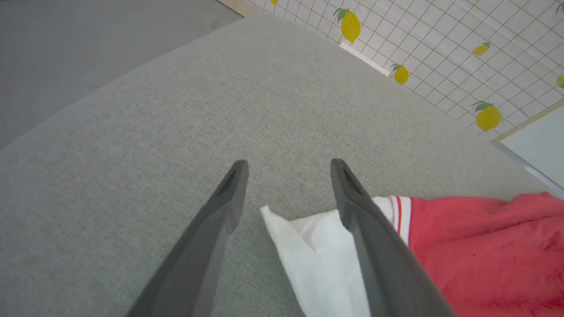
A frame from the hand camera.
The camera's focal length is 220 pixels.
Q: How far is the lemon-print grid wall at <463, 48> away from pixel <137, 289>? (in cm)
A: Roughly 95cm.
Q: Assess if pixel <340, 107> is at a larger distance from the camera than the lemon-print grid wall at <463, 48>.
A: No.
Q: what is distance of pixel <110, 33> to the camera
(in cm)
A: Roughly 77cm.
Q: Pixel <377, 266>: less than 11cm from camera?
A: Yes.
